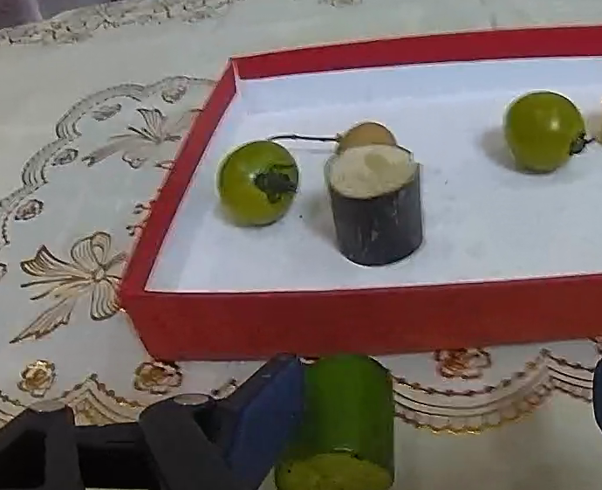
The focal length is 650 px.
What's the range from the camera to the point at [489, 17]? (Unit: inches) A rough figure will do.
17 inches.
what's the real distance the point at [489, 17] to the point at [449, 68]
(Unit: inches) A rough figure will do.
5 inches.
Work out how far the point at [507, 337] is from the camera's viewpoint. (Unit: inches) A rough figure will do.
8 inches.
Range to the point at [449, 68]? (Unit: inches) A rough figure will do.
13 inches.
